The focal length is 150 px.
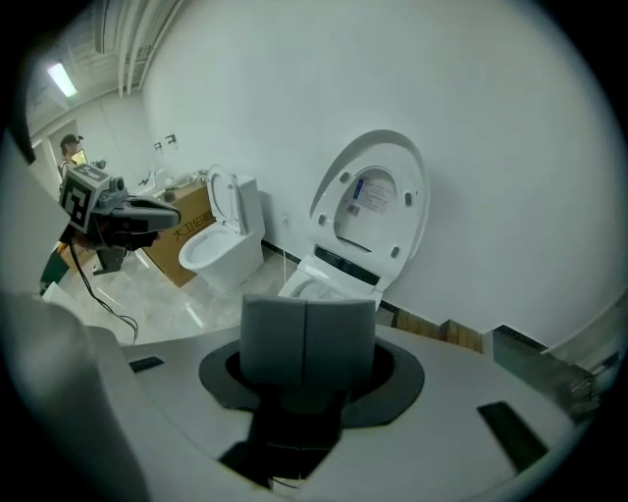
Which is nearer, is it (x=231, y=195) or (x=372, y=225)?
(x=372, y=225)

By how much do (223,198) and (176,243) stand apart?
525 millimetres

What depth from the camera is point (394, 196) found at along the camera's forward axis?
1.552ft

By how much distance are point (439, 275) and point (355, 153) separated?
701 millimetres

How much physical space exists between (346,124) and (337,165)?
193 mm

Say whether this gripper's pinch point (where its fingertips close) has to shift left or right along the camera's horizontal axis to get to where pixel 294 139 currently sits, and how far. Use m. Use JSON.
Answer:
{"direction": "left", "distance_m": 0.085}

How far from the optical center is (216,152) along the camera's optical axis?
0.949 metres

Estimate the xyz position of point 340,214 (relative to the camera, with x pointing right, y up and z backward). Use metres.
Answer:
(0.104, 0.136, -0.580)

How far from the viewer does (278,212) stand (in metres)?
1.001

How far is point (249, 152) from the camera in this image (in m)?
0.804

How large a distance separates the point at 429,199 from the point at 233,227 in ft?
3.441

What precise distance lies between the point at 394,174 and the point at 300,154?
1.523 feet

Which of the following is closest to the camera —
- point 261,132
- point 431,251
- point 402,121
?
point 402,121

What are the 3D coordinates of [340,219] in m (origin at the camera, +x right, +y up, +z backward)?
(0.107, 0.119, -0.597)

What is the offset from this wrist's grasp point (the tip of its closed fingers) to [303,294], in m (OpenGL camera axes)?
(-0.047, -0.192, -0.650)

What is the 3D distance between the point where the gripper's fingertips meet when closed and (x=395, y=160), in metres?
0.531

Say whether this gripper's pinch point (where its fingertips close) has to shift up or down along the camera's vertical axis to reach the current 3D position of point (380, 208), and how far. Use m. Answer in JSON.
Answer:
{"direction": "up", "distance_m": 0.203}

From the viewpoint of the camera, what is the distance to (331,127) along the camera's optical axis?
0.511 metres

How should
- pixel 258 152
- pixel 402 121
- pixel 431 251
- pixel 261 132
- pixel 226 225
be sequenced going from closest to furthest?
pixel 402 121 < pixel 431 251 < pixel 261 132 < pixel 258 152 < pixel 226 225

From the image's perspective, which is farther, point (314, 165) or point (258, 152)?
point (258, 152)

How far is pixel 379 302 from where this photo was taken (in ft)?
1.934

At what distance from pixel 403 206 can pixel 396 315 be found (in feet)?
2.660

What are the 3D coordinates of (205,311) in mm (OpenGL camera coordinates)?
(-795, -465, -898)

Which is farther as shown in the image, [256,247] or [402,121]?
[256,247]

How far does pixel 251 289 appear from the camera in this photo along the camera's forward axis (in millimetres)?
1067

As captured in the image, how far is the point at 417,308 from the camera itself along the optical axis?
818 mm

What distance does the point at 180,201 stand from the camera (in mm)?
784
